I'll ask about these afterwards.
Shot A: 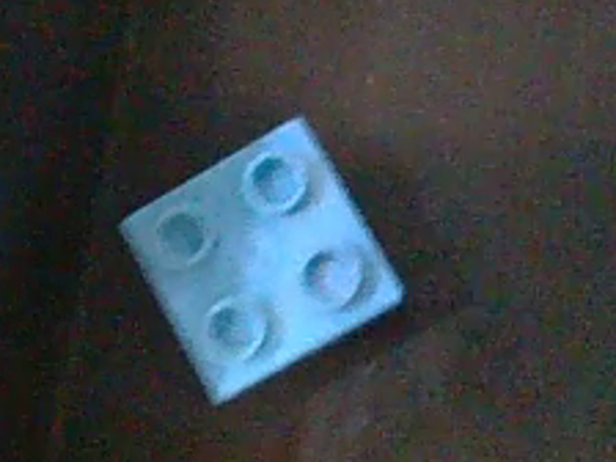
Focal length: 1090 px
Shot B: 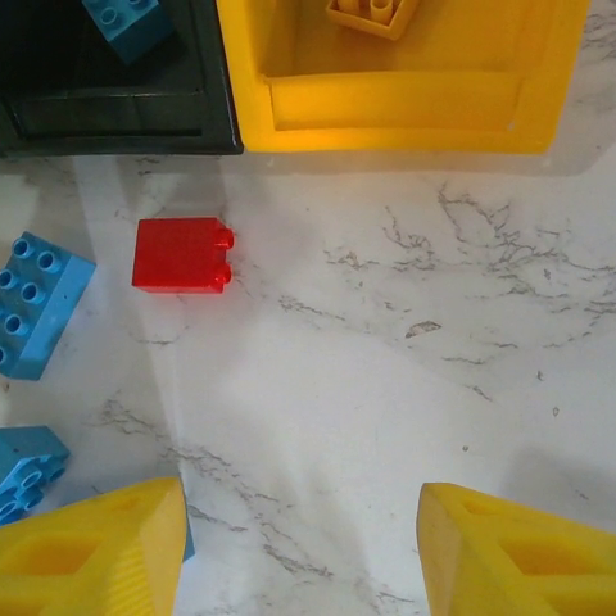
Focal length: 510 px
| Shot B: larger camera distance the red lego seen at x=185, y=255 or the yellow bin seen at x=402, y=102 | red lego |
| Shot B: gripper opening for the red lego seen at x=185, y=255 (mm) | 41 |
